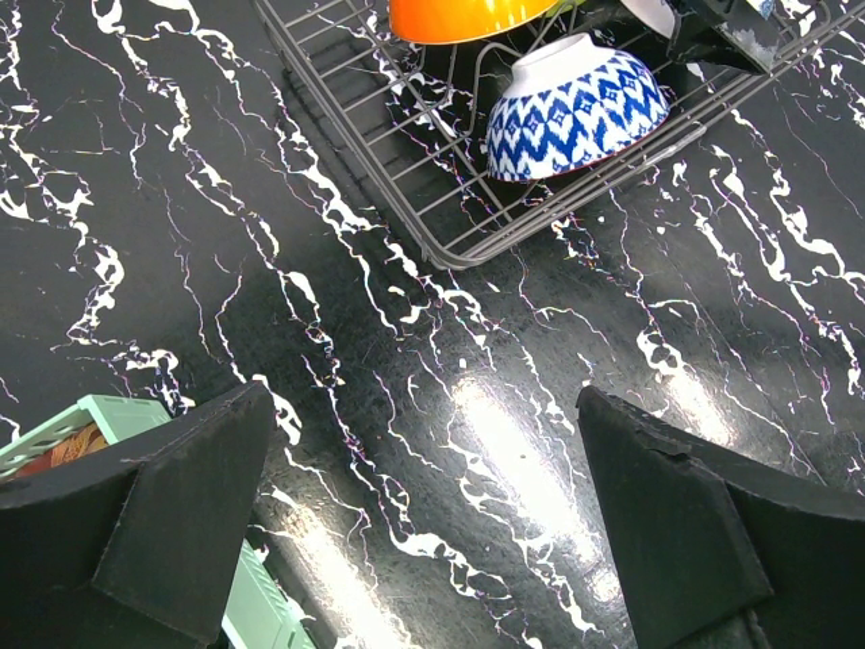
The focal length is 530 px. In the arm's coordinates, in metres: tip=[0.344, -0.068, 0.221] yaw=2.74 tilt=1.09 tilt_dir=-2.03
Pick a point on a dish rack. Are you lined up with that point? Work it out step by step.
Dish rack: at (407, 107)
Where the gripper would land if it went straight down: (391, 425)
Offset right in the picture ≈ 0.003 m
Offset up in the picture ≈ 0.235 m
Picture right, in the arm's axes = (cos(yaw), sin(yaw)) = (cos(2.74), sin(2.74)) = (-0.920, 0.391)
Picture up, in the arm's axes = (-sin(yaw), cos(yaw)) = (-0.391, -0.920)
Move = offset right × picture right + offset up × picture up = 0.003 × (-0.920, 0.391) + 0.235 × (-0.391, -0.920) = (-0.095, -0.215) m
Goal = tip + move = (0.344, -0.068) + (-0.095, -0.215) = (0.249, -0.283) m
Distance to move = √((-0.095)² + (-0.215)²) = 0.235 m
Lined up (within 0.02 m)? 0.235 ≥ 0.02, so no
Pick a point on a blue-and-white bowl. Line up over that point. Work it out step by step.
Blue-and-white bowl: at (581, 100)
Where the gripper would land if it went straight down: (391, 425)
Offset right in the picture ≈ 0.095 m
Offset up in the picture ≈ 0.176 m
Picture right, in the arm's axes = (cos(yaw), sin(yaw)) = (cos(2.74), sin(2.74)) = (-0.920, 0.391)
Picture up, in the arm's axes = (-sin(yaw), cos(yaw)) = (-0.391, -0.920)
Move = offset right × picture right + offset up × picture up = 0.095 × (-0.920, 0.391) + 0.176 × (-0.391, -0.920) = (-0.156, -0.125) m
Goal = tip + move = (0.344, -0.068) + (-0.156, -0.125) = (0.188, -0.193) m
Distance to move = √((-0.156)² + (-0.125)²) = 0.200 m
Lined up before moving (within 0.02 m)? 0.200 ≥ 0.02, so no
